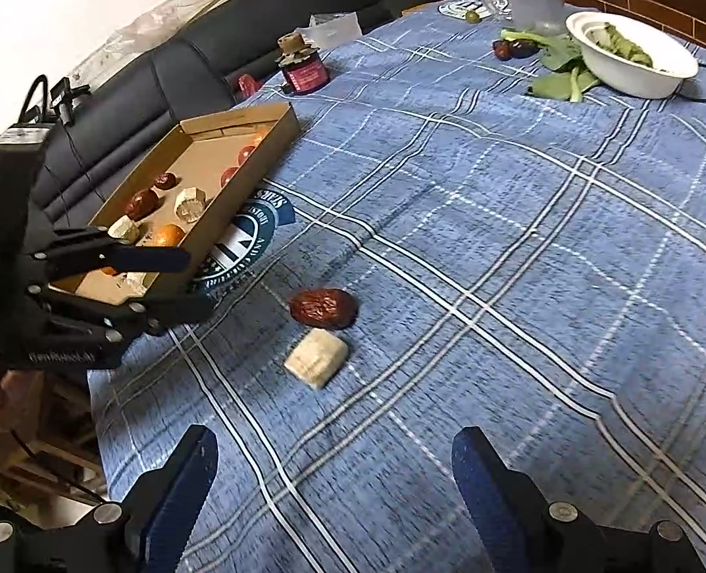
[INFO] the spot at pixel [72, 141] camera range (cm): 108.4
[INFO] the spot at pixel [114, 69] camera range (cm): 116.8
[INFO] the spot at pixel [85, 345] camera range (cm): 15.6
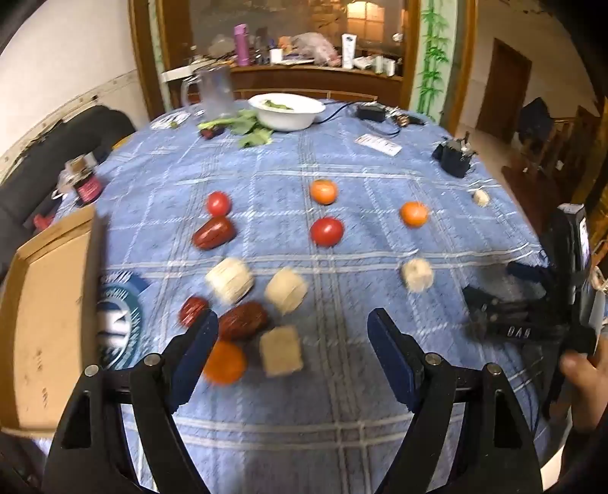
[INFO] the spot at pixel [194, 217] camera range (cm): 27.0
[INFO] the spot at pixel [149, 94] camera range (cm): 104.6
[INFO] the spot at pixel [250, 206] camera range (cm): 27.7
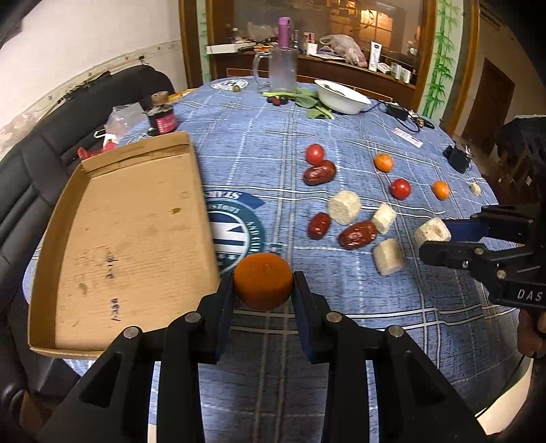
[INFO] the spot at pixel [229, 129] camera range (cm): 36.1
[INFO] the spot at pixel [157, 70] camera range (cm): 105.6
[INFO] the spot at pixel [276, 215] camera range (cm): 23.4
